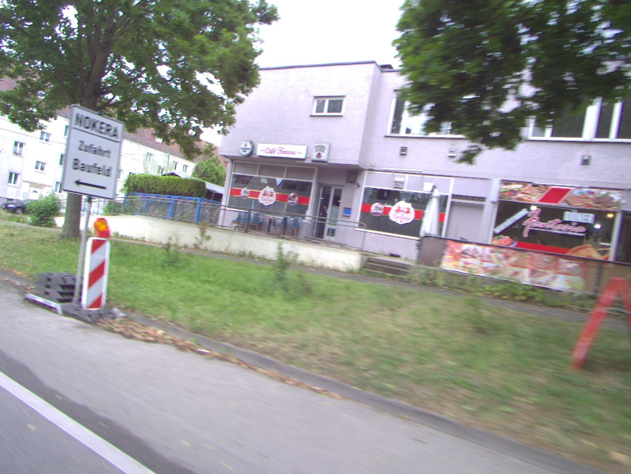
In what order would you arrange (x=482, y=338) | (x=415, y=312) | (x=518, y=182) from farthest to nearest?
(x=518, y=182) > (x=415, y=312) > (x=482, y=338)

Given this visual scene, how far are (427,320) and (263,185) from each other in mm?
16919

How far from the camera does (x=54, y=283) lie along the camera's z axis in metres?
6.08

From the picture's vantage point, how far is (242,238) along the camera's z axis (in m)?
14.0

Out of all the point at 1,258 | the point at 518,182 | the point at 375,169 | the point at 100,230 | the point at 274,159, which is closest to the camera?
the point at 1,258

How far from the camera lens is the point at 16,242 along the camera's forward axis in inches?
434

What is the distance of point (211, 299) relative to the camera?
21.0 feet

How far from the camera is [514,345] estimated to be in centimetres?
510

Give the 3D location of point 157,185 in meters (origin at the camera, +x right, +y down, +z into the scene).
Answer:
(-8.64, -2.69, 21.60)

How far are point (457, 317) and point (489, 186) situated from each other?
9.21 m

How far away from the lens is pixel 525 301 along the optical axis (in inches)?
361

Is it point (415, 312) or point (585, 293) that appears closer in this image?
point (415, 312)

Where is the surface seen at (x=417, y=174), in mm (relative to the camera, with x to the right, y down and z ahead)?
(3838, -2265, 14685)

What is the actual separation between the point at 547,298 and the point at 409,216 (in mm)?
6200

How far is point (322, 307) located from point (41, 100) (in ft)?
40.1

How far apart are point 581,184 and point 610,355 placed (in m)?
8.97

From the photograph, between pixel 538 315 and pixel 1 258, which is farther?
pixel 1 258

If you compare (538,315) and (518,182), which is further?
(518,182)

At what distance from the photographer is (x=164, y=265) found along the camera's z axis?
879 cm

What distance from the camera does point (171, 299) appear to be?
6.38m

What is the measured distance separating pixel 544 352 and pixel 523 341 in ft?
1.29

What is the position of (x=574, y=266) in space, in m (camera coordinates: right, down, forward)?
(6.16, 0.67, 9.13)

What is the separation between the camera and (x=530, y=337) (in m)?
5.37
